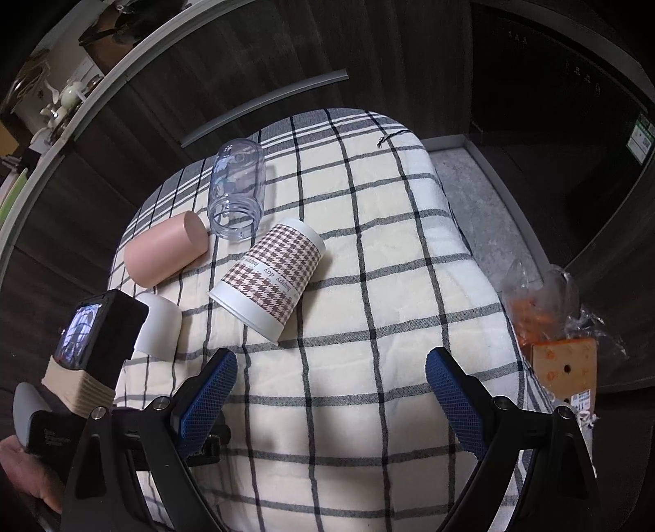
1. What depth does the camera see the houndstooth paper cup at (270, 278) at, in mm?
181
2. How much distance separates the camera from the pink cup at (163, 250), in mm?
247
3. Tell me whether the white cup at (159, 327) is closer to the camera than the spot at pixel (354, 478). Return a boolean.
False
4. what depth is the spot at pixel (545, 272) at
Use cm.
54.4
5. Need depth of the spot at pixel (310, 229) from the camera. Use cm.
20.5
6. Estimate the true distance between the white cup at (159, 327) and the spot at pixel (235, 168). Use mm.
188
